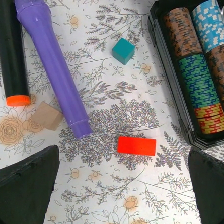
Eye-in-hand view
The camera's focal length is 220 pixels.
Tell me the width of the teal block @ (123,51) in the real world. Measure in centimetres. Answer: 3.0cm
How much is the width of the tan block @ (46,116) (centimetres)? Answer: 3.7cm
